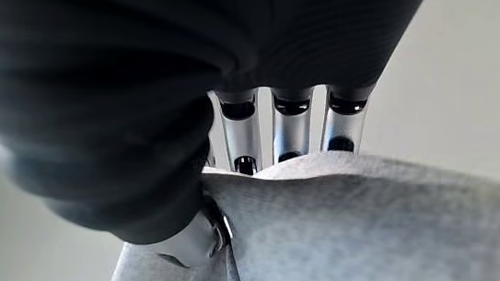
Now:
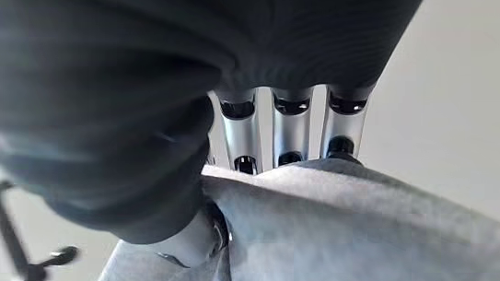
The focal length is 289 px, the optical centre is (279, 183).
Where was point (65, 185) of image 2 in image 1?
on the gripper
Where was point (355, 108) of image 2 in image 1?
on the gripper
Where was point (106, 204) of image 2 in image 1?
on the gripper
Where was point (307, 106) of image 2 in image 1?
on the gripper
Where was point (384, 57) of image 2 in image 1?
on the gripper
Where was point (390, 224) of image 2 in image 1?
moved
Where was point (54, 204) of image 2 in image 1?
on the gripper
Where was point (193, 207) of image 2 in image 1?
on the gripper
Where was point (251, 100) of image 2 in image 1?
on the gripper
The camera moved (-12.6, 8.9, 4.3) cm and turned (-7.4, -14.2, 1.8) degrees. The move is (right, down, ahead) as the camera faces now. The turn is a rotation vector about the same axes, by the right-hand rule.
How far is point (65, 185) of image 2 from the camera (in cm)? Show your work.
In image 1: it moves with the camera, so can't triangulate
Depth ≈ 6.3 cm
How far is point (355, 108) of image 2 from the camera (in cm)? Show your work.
In image 1: it moves with the camera, so can't triangulate
Depth ≈ 12.0 cm
